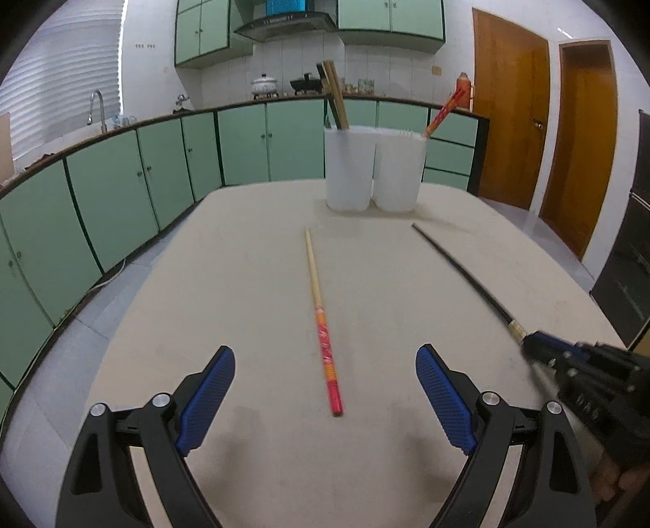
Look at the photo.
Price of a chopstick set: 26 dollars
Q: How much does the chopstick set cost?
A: 26 dollars
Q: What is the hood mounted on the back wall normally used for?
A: Drawing away cooking smoke and smells
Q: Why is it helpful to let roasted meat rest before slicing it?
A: Resting helps the meat hold on to its juices when it is cut.
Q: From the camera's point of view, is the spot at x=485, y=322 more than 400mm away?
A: No
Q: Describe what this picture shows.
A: A black gripper with blue pads reaches over a pale table holding sticks and white containers, in a kitchen with green cabinets.
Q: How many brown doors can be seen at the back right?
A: Two
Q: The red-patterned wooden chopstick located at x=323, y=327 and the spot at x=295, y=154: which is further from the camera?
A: The spot at x=295, y=154
